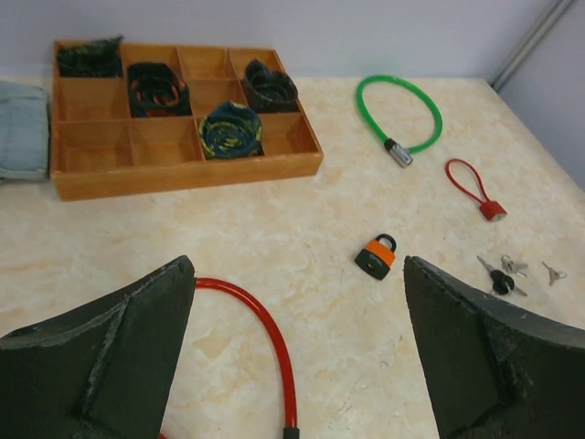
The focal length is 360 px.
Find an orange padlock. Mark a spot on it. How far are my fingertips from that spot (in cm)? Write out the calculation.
Where the fingertips would meet: pixel (299, 266), depth ≈ 14.9 cm
Orange padlock: pixel (375, 260), depth ≈ 46.9 cm
Forward = object depth - fingertip depth = 46.9 - 14.9 = 32.0 cm
Right of the fingertips ≈ 10.1 cm
Down from the fingertips ≈ 3.4 cm
Total distance = sqrt(forward^2 + right^2 + down^2) = sqrt(32.0^2 + 10.1^2 + 3.4^2) = 33.7 cm
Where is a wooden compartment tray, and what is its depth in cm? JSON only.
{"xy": [108, 153], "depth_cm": 47.7}
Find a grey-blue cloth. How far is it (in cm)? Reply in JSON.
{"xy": [23, 102], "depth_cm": 45.4}
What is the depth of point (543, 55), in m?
0.810
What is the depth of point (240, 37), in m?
0.613
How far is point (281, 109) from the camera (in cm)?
54.4
